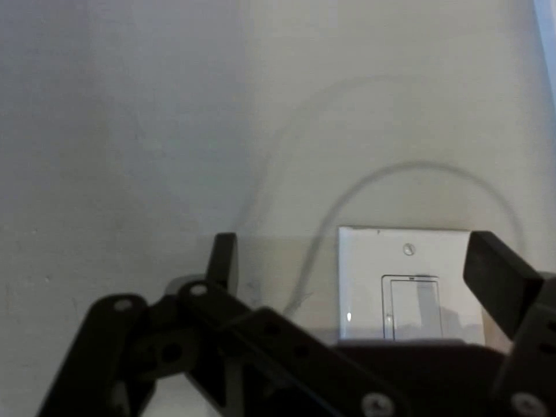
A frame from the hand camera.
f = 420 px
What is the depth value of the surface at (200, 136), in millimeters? 264 millimeters
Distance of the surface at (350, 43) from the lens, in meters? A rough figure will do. 0.29 meters
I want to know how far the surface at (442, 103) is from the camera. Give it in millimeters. 279 millimeters
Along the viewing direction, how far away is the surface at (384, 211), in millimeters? 255 millimeters
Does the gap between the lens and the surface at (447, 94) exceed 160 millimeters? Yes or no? yes
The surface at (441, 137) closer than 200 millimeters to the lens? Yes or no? no
